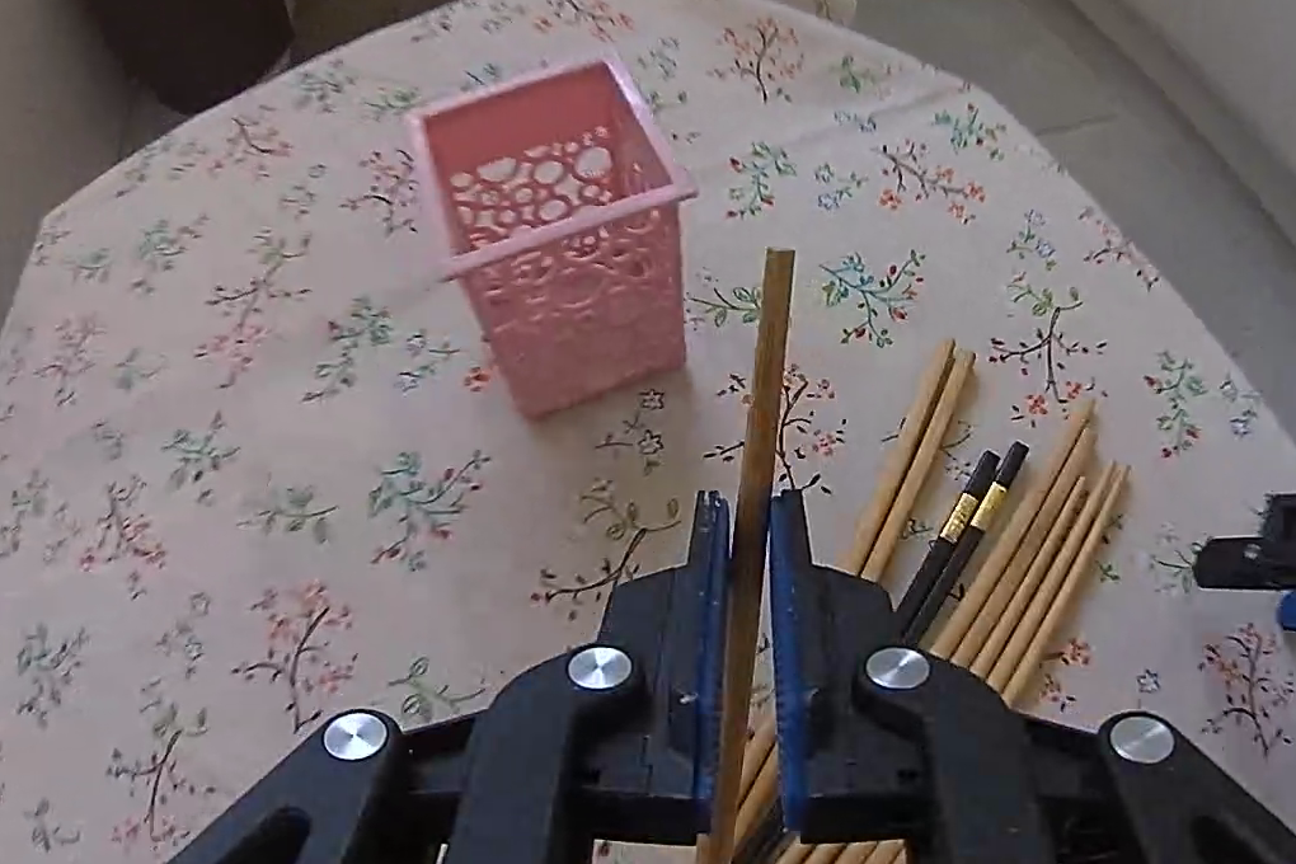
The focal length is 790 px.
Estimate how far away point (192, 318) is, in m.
0.297
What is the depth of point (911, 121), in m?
0.394
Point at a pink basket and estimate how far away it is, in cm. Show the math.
Pixel: (553, 184)
Endpoints: (522, 78), (618, 385)
Span in the image = √((618 − 522)² + (385 − 78)²) = 322 px
Actual span ≈ 11.5 cm
Distance from the camera = focal length × actual span ÷ span in the image = 790 × 11.5 ÷ 322 = 28.2 cm
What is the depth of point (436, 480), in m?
0.270
